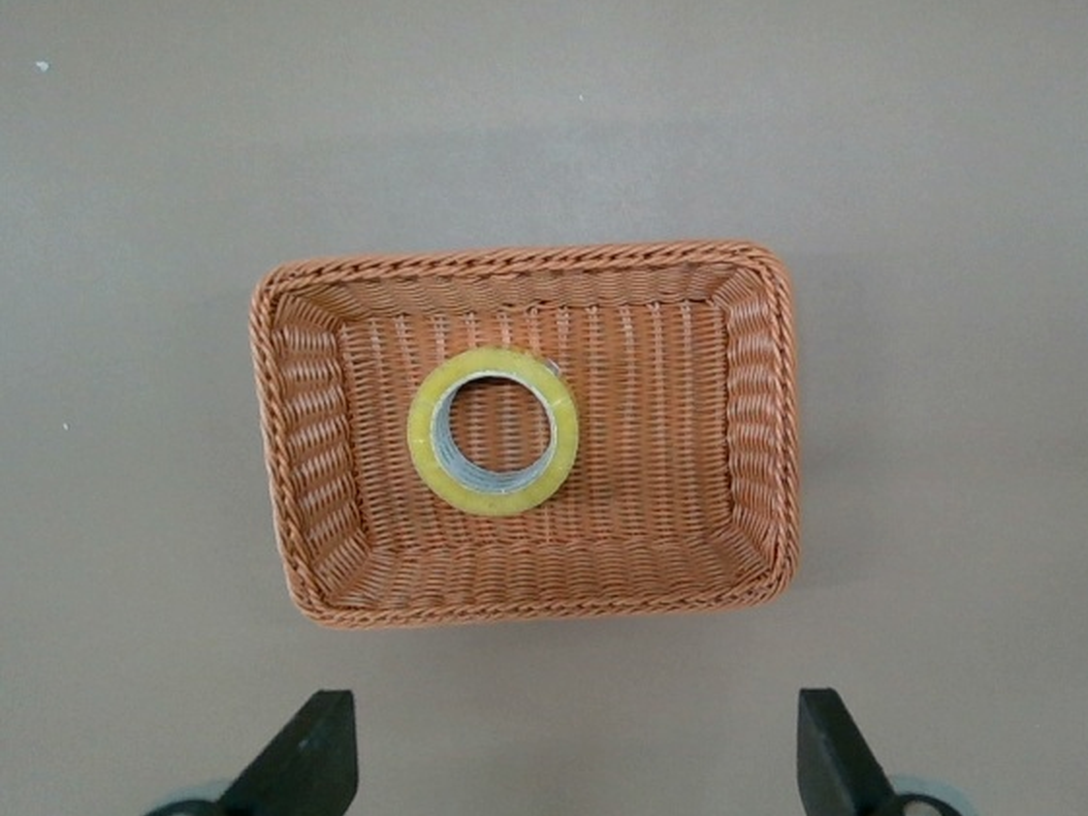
[INFO] the brown basket - width (centimeters): 23.8
[INFO] physical length of the brown basket (centimeters): 33.8
[INFO] real distance the tape seen at (480, 491) to the brown basket seen at (670, 516) (centimeters): 13.9
[INFO] the tape physical width (centimeters): 11.3
[INFO] the brown basket distance to camera (centimeters): 54.7
